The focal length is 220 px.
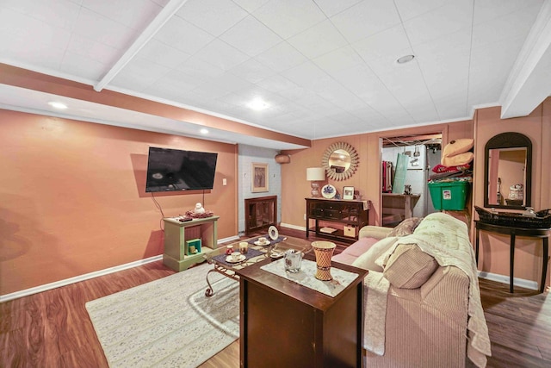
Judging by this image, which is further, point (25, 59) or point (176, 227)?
point (176, 227)

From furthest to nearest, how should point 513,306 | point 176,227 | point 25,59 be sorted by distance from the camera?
point 176,227, point 513,306, point 25,59

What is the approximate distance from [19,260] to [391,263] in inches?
149

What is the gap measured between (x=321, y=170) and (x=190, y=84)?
10.4 feet

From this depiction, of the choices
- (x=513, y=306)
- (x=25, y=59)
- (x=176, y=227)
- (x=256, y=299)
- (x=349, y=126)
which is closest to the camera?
(x=256, y=299)

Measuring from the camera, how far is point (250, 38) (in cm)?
151

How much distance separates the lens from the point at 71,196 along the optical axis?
2760 mm

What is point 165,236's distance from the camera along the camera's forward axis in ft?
11.3

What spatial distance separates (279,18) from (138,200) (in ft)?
10.4

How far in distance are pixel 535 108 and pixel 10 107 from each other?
593 cm

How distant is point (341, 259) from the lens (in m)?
2.42

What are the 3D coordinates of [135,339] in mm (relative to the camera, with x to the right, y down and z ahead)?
(-1166, 1299, 1814)

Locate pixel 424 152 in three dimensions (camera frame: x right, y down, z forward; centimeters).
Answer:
(404, -84, 592)

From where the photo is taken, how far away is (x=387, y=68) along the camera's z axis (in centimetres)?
194

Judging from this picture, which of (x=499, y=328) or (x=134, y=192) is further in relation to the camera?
(x=134, y=192)

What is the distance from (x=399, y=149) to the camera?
20.1 feet

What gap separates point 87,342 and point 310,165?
4601 mm

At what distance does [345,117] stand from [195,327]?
335cm

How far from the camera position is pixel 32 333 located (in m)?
1.87

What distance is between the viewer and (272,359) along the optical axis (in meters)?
1.15

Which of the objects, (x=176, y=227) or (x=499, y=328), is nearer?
(x=499, y=328)

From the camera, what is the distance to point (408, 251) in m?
1.32

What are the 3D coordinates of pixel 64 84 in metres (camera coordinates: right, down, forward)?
(-1.99, -0.93, 2.04)
